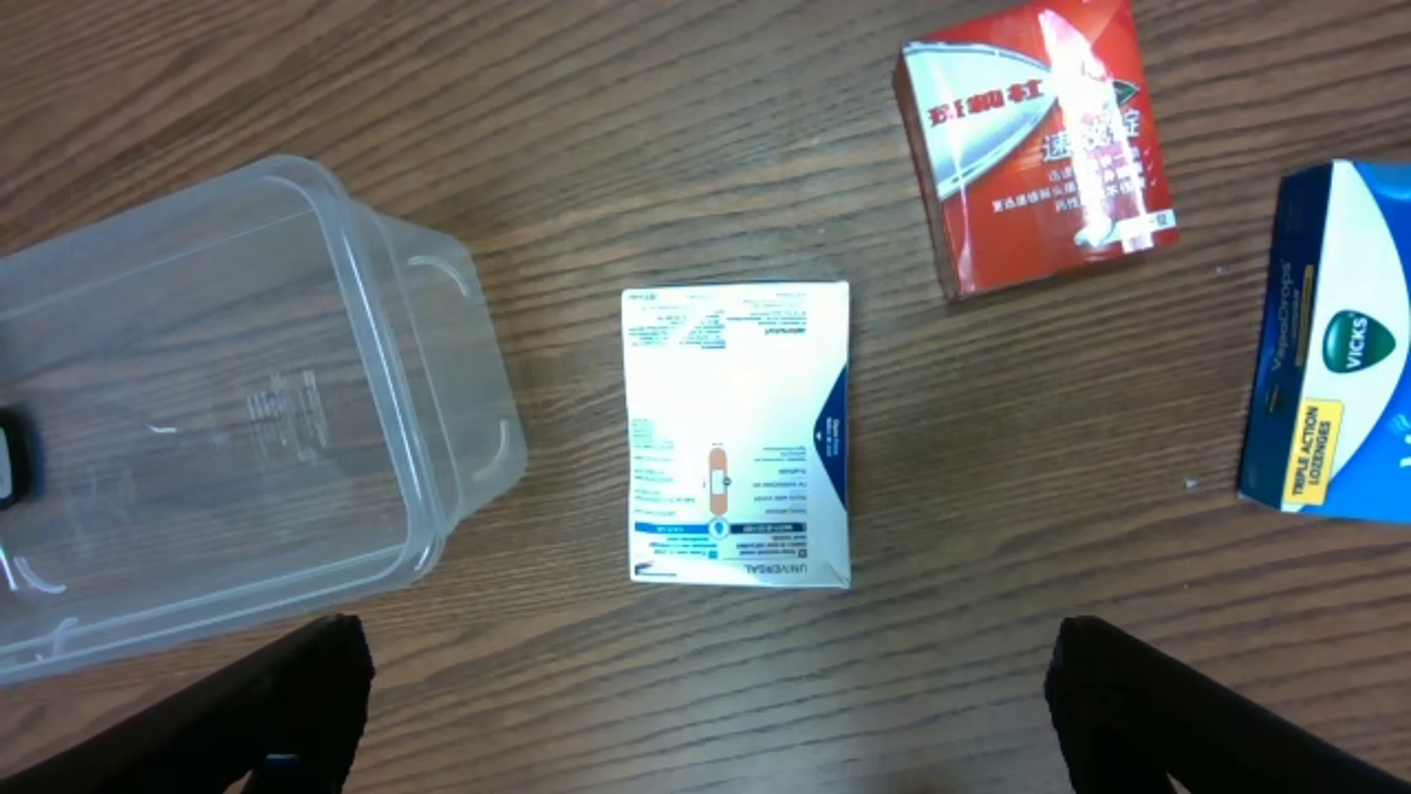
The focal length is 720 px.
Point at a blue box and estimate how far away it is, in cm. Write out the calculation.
Pixel: (1326, 466)
Endpoints: (1325, 166), (1325, 514)
Size in the image = 514 − 166 = 348 px
Physical size ≈ 11.2 cm
Depth = focal length × physical size / size in the image = 720 × 11.2 / 348 = 23.2 cm
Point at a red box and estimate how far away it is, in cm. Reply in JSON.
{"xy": [1021, 84], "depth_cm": 23.2}
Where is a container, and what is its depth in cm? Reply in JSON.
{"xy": [256, 398], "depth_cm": 32.9}
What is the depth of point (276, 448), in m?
0.329
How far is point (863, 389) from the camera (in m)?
0.280
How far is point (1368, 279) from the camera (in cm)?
22.1
